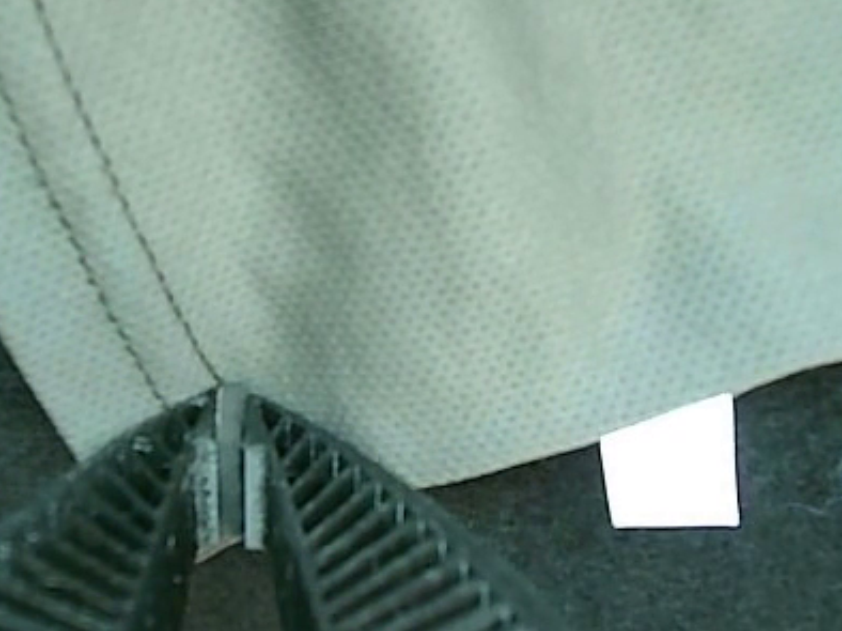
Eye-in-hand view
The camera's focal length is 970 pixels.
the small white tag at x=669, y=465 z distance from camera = 14.2 centimetres.
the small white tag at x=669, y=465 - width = 1.9 centimetres.
